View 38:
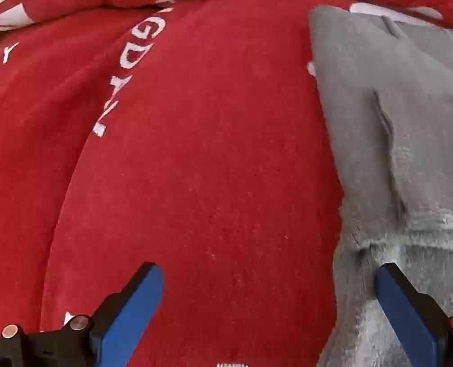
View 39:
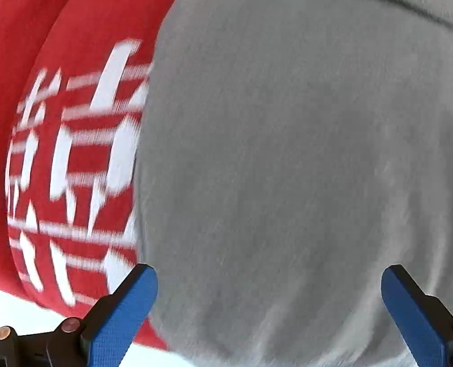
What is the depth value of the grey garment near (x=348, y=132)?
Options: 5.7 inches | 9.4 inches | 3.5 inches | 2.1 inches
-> 5.7 inches
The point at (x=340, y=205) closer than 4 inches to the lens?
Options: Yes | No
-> No
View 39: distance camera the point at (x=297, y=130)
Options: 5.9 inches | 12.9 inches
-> 5.9 inches
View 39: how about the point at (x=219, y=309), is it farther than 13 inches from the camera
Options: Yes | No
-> No
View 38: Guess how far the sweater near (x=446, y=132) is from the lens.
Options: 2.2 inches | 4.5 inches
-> 4.5 inches
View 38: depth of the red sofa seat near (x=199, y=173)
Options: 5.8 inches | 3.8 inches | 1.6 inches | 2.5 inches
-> 5.8 inches
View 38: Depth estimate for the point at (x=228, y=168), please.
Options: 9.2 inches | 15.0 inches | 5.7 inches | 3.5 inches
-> 5.7 inches
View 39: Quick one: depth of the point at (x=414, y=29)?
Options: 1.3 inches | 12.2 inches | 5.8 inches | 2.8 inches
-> 5.8 inches
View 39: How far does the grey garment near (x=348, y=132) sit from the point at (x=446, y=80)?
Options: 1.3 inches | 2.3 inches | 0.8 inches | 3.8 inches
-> 3.8 inches
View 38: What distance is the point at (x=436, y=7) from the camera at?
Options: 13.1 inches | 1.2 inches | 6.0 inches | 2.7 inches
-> 6.0 inches
